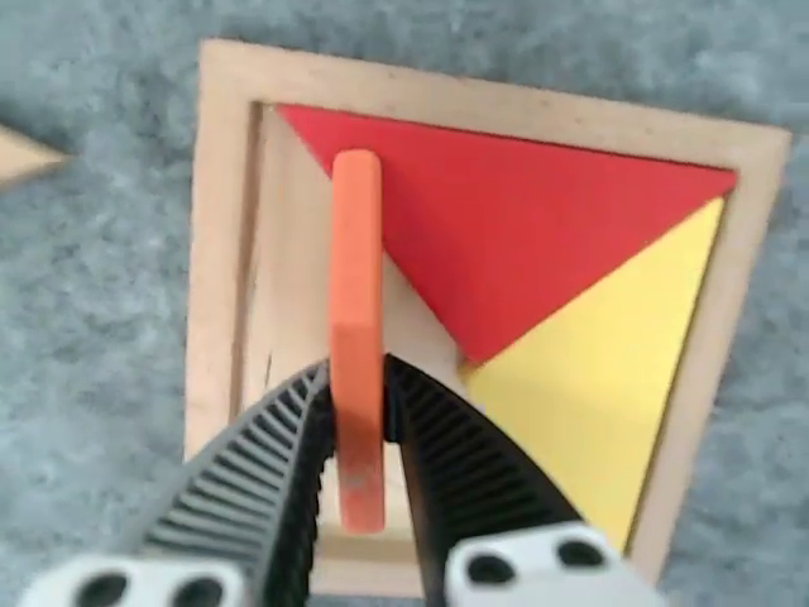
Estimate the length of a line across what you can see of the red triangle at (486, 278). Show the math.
Real span ≈ 5.0 cm
Opposite edges: (474, 364), (508, 137)
Span in pixels = √((508 − 474)² + (364 − 137)²) = 230 px
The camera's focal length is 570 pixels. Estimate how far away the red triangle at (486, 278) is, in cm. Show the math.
Depth = focal length × real span ÷ span in pixels = 570 × 5.0 ÷ 230 = 12.4 cm
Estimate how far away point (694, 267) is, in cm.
12.9
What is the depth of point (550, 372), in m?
0.133
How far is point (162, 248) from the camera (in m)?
0.126
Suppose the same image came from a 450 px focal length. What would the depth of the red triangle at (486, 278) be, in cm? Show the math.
Depth = focal length × real span ÷ span in pixels = 450 × 5.0 ÷ 230 = 9.8 cm
